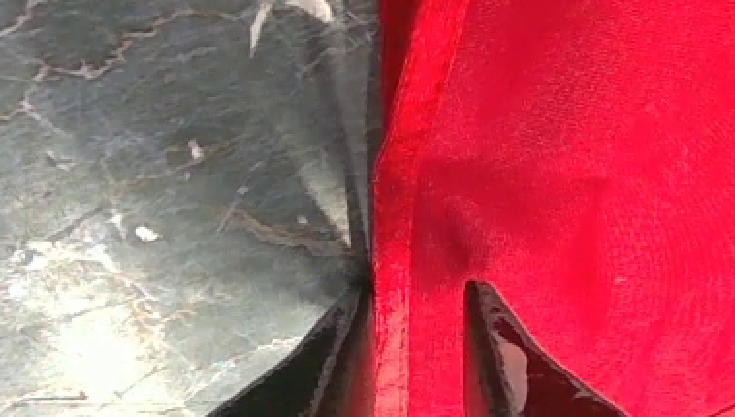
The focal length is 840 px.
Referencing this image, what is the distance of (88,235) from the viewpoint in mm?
120

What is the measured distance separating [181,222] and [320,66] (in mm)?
32

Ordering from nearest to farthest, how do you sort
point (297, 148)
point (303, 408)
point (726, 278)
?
point (303, 408) → point (297, 148) → point (726, 278)

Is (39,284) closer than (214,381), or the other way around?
(39,284)

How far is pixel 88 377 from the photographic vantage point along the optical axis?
0.140 metres

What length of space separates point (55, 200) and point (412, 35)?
5.2cm

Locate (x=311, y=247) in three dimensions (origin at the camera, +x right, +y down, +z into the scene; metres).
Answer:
(-0.009, 0.006, 0.137)

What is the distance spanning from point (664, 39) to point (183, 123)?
7.5 cm

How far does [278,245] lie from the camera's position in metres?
0.134

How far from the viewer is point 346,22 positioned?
11.0cm

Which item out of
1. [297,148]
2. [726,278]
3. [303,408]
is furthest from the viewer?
[726,278]

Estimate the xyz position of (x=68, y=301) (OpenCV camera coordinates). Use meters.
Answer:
(-0.044, 0.014, 0.127)

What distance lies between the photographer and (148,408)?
15.2 cm

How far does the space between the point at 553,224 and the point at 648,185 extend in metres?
0.020

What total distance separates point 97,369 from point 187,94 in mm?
55

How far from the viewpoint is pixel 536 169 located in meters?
0.140

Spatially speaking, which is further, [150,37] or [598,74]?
[598,74]

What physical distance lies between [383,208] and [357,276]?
0.070 feet

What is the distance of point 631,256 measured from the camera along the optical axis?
0.170 m

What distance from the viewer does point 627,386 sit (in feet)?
0.685

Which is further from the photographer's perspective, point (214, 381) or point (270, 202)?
point (214, 381)

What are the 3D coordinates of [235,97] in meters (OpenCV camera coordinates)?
(-0.017, -0.015, 0.112)

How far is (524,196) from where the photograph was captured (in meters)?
0.144
